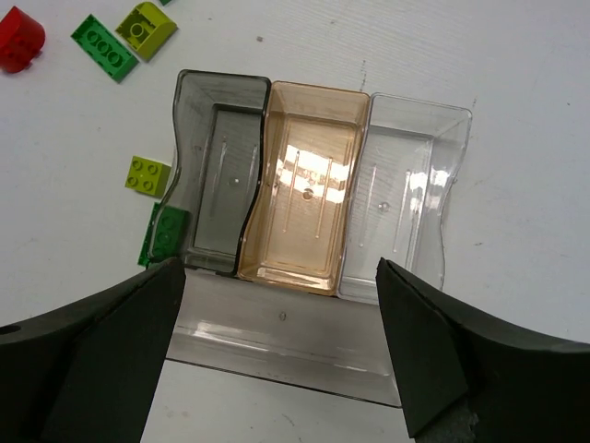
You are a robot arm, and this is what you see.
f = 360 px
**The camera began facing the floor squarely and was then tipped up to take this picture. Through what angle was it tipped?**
Around 6 degrees.

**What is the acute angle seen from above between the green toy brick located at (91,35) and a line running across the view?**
Around 45 degrees.

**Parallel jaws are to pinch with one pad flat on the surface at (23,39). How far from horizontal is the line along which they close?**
Around 4 degrees.

